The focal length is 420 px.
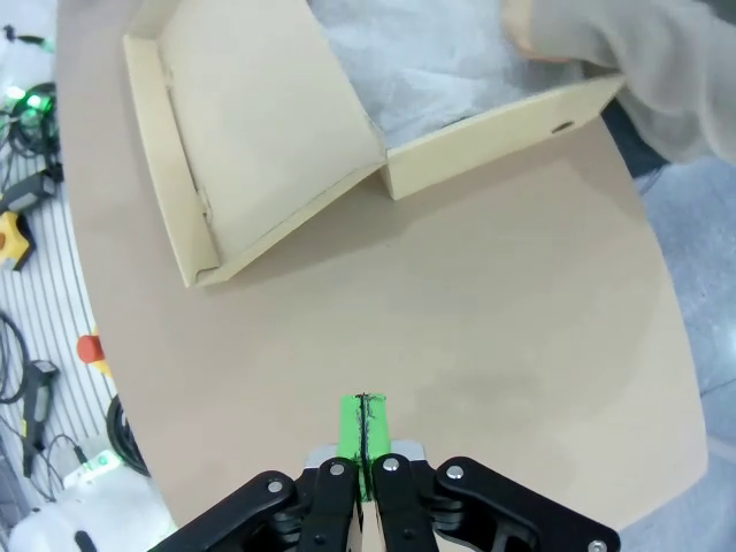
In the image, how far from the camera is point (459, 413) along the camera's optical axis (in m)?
0.366

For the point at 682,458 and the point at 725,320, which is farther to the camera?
the point at 725,320

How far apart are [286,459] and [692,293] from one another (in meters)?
1.449

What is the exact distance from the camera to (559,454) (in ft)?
1.161

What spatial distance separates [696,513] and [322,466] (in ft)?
5.989

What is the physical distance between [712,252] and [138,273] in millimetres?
1675

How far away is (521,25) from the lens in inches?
9.56

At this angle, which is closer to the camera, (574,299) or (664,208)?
(574,299)

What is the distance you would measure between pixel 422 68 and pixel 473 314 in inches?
8.40

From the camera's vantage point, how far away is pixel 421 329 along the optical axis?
14.66 inches

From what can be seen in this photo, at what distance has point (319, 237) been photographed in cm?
38.5

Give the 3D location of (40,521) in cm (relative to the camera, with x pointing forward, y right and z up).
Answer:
(33.8, -39.8, -28.3)

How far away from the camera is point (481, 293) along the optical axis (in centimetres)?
36.8

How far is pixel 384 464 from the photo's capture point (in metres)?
0.104

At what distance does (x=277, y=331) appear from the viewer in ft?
1.266

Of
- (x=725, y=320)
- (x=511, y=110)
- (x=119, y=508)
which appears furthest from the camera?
(x=725, y=320)

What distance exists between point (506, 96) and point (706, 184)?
4.827 feet

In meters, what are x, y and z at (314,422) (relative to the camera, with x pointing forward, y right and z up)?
(0.379, -0.049, -0.125)

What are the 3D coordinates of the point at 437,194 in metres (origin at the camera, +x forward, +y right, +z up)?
(0.375, 0.065, 0.087)

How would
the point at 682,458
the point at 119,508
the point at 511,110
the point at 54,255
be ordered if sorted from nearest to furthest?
the point at 511,110 < the point at 682,458 < the point at 119,508 < the point at 54,255

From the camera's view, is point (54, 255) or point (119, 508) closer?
point (119, 508)

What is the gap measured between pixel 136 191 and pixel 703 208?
5.471ft

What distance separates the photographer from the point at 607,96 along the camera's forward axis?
0.277 m
